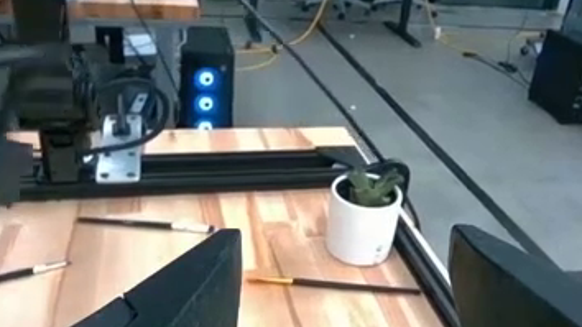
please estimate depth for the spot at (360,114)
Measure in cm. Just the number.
310.1
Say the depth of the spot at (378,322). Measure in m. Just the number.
0.501
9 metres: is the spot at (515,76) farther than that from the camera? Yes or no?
No
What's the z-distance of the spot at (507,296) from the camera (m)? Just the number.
0.082
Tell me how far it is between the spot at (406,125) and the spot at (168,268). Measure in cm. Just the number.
301.0
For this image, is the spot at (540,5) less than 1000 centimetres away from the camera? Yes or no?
Yes
